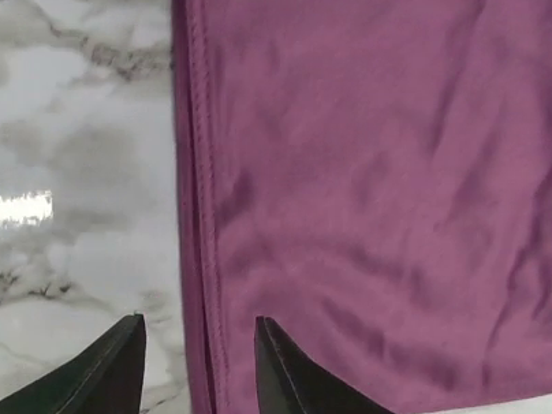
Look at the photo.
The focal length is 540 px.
The surface at x=428, y=114 lies at roughly 20.8cm from the camera.
Out of the surface at x=196, y=405 and the surface at x=96, y=166, the one further from the camera is the surface at x=196, y=405.
For the surface at x=539, y=25 versus the surface at x=172, y=93, closer to the camera is the surface at x=172, y=93.
The surface at x=276, y=242 and the surface at x=172, y=93 are 6.8cm apart.
From the lens, the surface at x=276, y=242 is about 20.6cm away.
